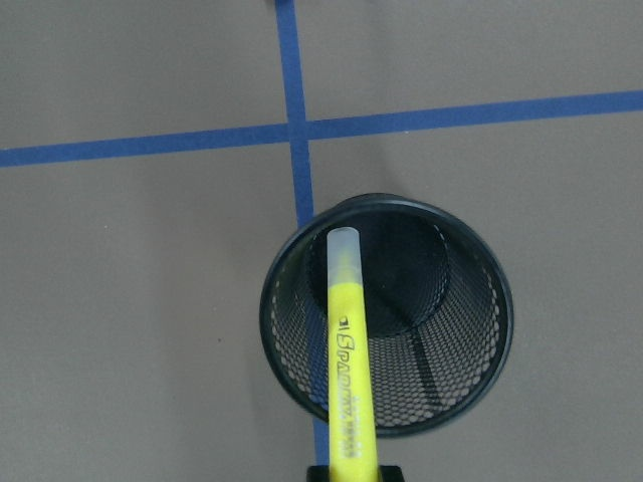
Q1. How much distance separates the camera from the point at (x=211, y=32) (m)? Return JSON.
A1. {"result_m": 0.246}

Q2. Is the point at (x=526, y=162) nearer than 0.1 m to the camera or not? Return JSON.
A2. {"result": false}

Q3. Less than 0.11 m between the lens and the point at (x=191, y=199)? Return JSON.
A3. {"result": false}

Q4. what is distance between the point at (x=191, y=199) and the point at (x=562, y=337)
(Unit: m) Return JSON.
A4. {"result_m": 0.219}

Q5. Give me the range from the camera to the point at (x=238, y=316). (Unit: m) Return JSON.
A5. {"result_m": 0.271}

Q6. How far back from the lens is the point at (x=532, y=234) (m)? Return JSON.
A6. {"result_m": 0.247}

Q7. How much is the distance from the point at (x=498, y=199) to the point at (x=532, y=234) (m)? Return JSON.
A7. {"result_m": 0.026}

Q8. Give me the range from the camera to the point at (x=562, y=337). (Unit: m) Return JSON.
A8. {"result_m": 0.254}

